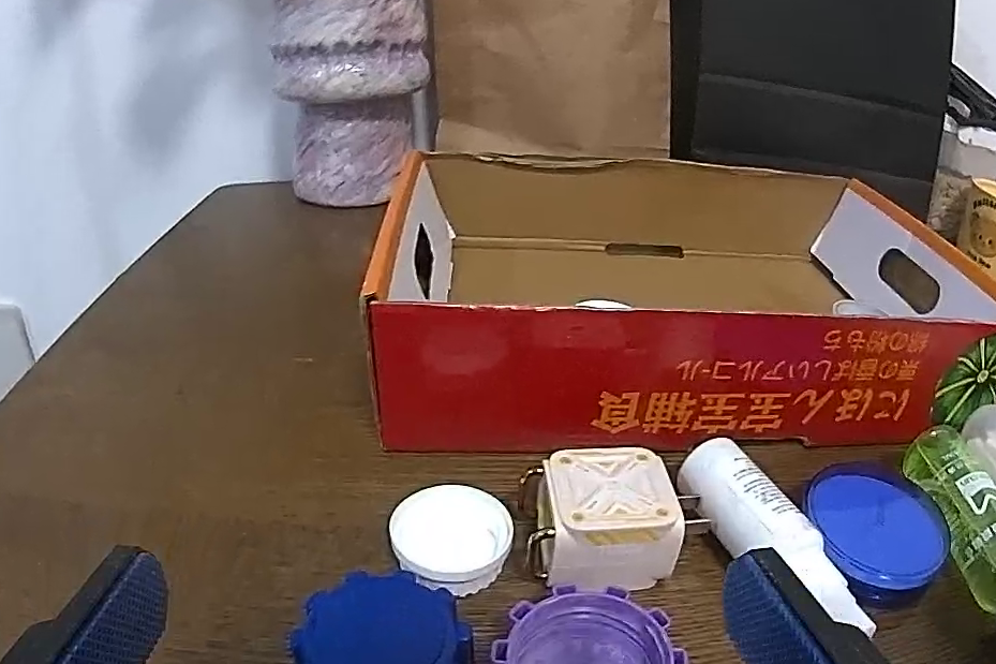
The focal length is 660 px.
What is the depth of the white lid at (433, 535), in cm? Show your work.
Physical size ≈ 4.0 cm
Edge pixels: (389, 535), (513, 535)
Apparent size = 513 - 389 = 124 px
Depth = focal length * physical size / apparent size = 660 * 4.0 / 124 = 21.3 cm
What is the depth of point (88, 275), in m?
0.711
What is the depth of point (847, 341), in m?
0.234
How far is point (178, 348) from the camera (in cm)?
34.9
